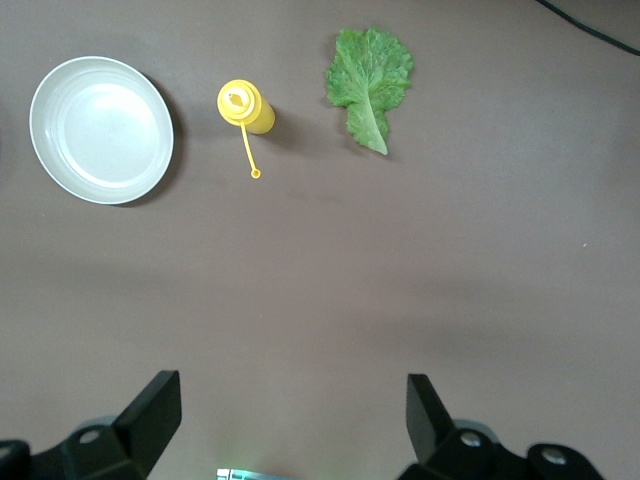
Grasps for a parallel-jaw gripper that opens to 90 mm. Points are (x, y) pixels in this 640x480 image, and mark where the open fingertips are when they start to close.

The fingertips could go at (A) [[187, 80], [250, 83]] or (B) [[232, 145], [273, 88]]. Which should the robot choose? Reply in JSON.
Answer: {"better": "B", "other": "finger_hits_object"}

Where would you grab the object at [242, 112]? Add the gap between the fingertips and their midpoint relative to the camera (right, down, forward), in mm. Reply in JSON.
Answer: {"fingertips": [[212, 114], [274, 118]], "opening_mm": 70, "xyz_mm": [-89, -141, 435]}

